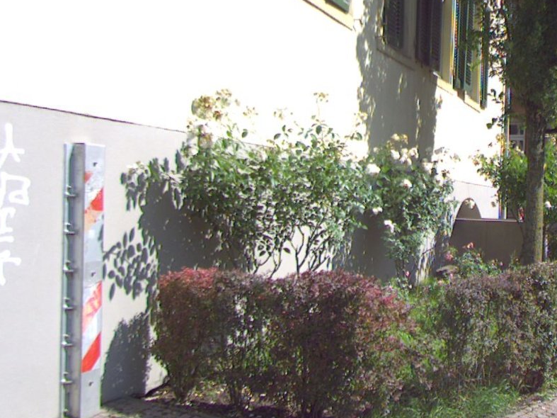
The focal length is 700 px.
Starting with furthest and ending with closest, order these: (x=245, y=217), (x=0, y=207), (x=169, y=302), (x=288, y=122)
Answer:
(x=288, y=122)
(x=245, y=217)
(x=169, y=302)
(x=0, y=207)

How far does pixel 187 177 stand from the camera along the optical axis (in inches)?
192

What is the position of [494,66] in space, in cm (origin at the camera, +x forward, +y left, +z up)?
(879, -279, 176)

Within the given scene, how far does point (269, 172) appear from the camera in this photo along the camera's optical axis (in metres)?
5.13

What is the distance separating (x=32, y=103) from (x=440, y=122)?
7358mm

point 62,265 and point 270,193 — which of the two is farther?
point 270,193

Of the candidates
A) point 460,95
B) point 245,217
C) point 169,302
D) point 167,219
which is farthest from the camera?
point 460,95

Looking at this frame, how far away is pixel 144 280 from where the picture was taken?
4693 millimetres

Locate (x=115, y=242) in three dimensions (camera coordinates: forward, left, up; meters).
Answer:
(4.42, 0.96, -0.19)

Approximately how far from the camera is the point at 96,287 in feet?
14.2

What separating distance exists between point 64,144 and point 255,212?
1508mm

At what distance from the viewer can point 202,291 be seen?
14.1ft

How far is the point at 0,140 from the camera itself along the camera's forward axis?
3747mm

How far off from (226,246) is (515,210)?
6.77m

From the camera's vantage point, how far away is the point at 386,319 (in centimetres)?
675

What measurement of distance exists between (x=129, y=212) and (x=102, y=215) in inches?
10.6

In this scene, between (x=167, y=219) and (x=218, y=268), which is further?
(x=218, y=268)

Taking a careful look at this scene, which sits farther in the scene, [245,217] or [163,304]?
[245,217]

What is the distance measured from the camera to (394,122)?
28.0 feet

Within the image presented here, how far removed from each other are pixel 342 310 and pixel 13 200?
4.18 meters

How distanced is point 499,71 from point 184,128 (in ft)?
16.8

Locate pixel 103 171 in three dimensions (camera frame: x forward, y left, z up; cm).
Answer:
(420, 97, 21)

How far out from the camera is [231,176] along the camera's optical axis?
4.76 metres
